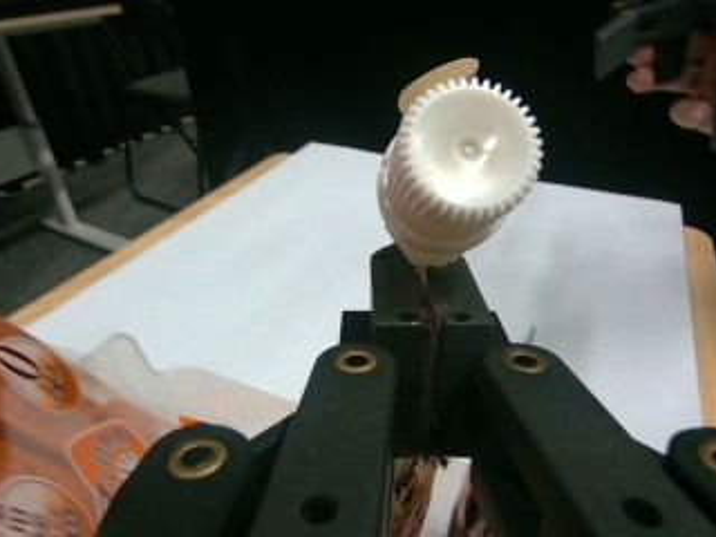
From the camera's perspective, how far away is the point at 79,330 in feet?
1.317

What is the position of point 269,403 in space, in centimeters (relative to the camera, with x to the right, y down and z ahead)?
(-5.0, 7.6, 27.4)

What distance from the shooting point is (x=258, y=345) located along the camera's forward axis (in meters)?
0.384

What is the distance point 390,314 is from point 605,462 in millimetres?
39

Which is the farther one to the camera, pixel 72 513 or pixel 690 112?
pixel 690 112

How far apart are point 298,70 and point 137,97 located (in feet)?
2.252

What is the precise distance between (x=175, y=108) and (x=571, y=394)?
1820mm

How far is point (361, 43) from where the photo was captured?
4.212 ft

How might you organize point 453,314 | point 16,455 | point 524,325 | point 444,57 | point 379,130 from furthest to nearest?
point 379,130, point 444,57, point 524,325, point 16,455, point 453,314

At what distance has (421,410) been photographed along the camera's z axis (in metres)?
0.084

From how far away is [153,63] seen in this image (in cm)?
248.3

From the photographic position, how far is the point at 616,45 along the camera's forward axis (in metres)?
0.274

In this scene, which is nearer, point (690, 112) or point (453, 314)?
point (453, 314)

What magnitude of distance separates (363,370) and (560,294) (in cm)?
40.6

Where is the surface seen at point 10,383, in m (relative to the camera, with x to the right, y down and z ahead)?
(-0.116, 0.039, 0.163)

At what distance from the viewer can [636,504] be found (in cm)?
4.8

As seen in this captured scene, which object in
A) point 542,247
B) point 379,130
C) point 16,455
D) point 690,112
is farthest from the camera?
point 379,130

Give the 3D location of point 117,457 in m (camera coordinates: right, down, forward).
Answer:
(-0.091, 0.072, 0.185)

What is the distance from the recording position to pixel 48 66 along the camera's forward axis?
2.029m

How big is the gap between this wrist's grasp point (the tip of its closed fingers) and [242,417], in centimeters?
20.3

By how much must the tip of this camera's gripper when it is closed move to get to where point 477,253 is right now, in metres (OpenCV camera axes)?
(0.110, -0.022, 0.378)

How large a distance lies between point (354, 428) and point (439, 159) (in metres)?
0.044

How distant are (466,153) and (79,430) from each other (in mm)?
172

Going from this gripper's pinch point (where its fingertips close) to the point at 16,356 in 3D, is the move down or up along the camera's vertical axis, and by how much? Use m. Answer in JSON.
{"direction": "down", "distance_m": 0.024}

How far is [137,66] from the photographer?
2412 mm

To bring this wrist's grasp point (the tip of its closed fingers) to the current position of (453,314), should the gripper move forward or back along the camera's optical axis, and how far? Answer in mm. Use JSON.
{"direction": "back", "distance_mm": 31}

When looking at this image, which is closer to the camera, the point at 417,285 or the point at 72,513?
the point at 417,285
